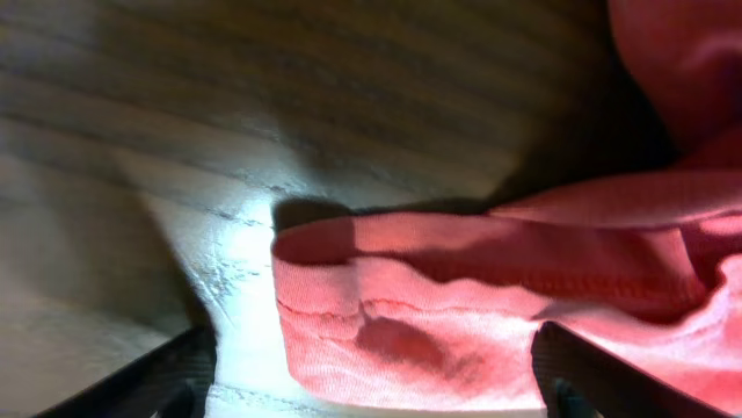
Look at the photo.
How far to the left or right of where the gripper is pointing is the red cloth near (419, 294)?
Right 1.2 cm.
